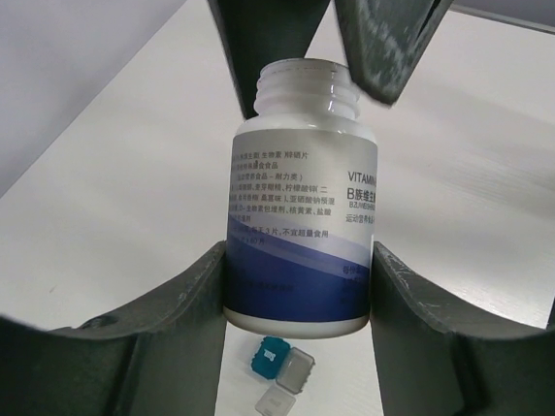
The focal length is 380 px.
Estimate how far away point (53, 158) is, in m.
0.56
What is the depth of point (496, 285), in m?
0.41
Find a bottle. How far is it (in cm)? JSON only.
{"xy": [304, 156], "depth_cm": 11.1}
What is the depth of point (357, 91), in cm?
12.7
